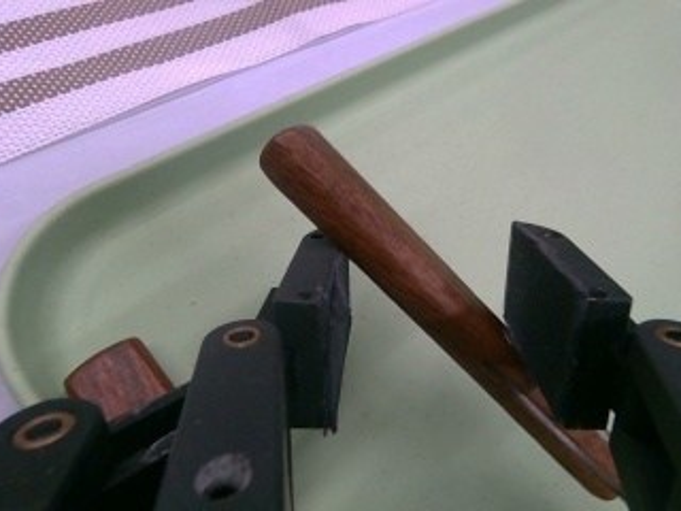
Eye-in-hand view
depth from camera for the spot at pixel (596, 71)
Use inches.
About 8.2 inches
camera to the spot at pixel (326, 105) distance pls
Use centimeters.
About 15.3 centimeters
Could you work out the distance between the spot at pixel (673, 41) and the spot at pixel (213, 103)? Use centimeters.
About 25.0 centimeters
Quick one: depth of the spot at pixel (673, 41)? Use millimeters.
About 238 millimeters
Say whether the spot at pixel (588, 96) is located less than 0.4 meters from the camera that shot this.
Yep
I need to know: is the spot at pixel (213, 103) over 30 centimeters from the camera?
Nope
